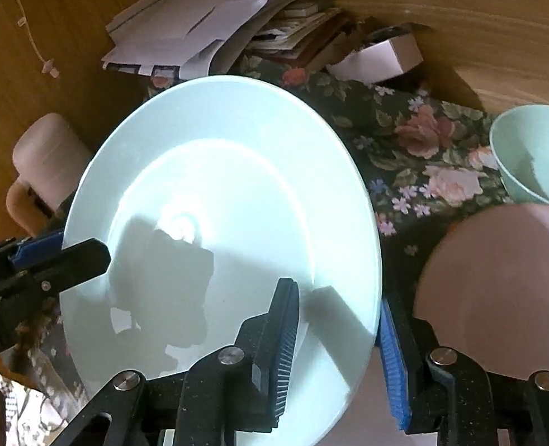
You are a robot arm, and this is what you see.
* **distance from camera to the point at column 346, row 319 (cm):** 11.0
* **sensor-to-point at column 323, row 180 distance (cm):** 12.0
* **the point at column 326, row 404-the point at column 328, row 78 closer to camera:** point at column 326, row 404
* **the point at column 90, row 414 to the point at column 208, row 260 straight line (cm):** 9.1
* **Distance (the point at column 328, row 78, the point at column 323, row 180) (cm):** 18.4
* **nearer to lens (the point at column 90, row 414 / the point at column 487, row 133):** point at column 90, row 414
